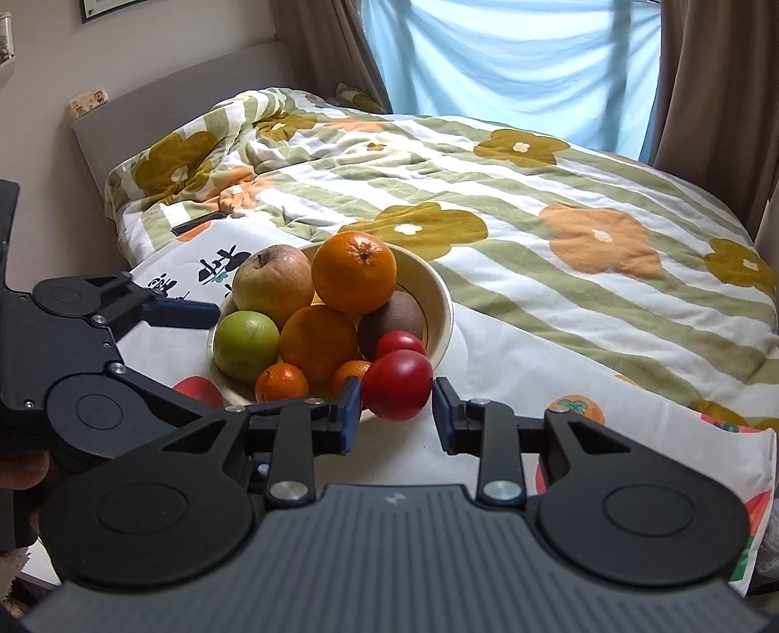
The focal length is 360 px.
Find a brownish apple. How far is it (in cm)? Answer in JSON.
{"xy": [274, 284], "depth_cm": 27.3}
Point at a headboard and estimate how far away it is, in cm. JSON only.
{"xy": [128, 124], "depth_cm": 94.2}
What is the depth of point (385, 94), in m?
1.564
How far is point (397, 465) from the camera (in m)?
0.225
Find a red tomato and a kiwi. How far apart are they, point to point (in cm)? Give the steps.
Red tomato: pixel (398, 381), depth ≈ 14.4 cm
Kiwi: pixel (401, 313), depth ≈ 26.8 cm
Gap across the image ≈ 2.4 cm
Depth gap = 26.8 − 14.4 = 12.4 cm
Total distance = √(gap across the image² + depth gap²) = √(2.4² + 12.4²) = 12.6 cm
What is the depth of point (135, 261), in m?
0.814
